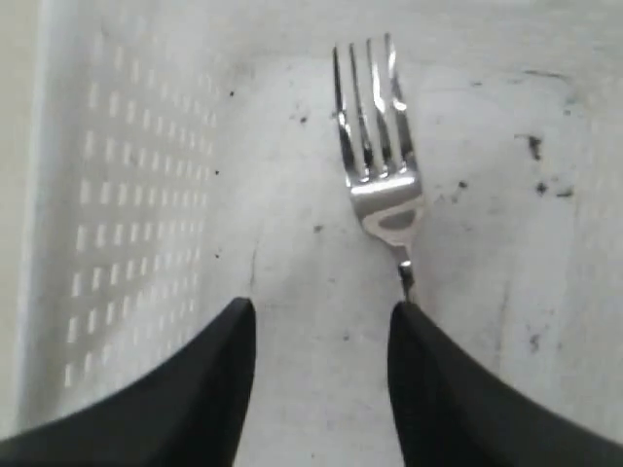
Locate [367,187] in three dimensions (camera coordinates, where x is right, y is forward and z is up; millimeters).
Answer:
(21, 172, 10)

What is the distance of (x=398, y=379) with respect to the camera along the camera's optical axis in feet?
0.351

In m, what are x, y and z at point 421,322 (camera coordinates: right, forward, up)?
(0.024, 0.104, -0.023)

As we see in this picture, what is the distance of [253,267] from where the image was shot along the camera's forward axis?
0.183 m

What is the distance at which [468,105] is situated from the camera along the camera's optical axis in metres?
0.172

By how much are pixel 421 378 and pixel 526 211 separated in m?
0.103

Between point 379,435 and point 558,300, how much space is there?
3.21 inches

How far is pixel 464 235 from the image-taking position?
17.3cm

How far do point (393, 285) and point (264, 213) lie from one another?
5.5 cm

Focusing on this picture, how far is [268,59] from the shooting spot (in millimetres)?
179

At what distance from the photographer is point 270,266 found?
18.2cm

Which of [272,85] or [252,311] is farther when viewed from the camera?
[272,85]

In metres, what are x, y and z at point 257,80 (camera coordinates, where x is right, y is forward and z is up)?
(-0.020, 0.179, 0.050)

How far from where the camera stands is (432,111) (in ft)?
0.567

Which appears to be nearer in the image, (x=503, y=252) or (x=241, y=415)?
(x=241, y=415)

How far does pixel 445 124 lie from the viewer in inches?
6.80

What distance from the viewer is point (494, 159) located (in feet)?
0.562

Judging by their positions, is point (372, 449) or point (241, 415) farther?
point (372, 449)

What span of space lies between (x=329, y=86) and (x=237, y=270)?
7.8cm

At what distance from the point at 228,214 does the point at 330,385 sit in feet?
0.248

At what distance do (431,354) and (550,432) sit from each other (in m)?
0.026
